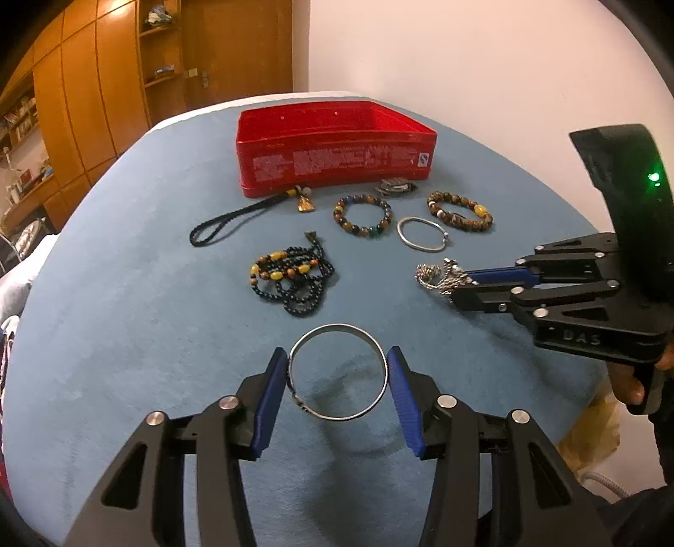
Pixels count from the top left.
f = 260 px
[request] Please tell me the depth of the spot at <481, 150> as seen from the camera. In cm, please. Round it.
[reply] 47
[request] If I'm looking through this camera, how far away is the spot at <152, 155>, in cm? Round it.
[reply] 44
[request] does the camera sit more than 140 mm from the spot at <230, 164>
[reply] Yes.
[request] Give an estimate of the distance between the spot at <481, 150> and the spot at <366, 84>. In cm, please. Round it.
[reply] 87
